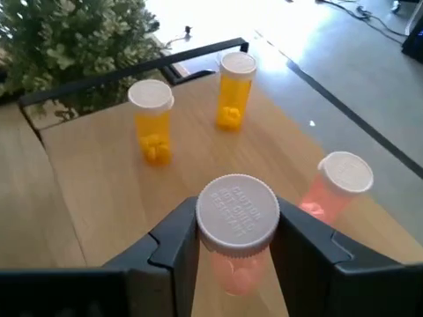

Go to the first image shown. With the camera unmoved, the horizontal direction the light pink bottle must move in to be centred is left.
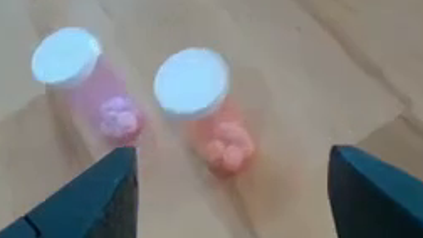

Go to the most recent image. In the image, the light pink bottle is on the left.
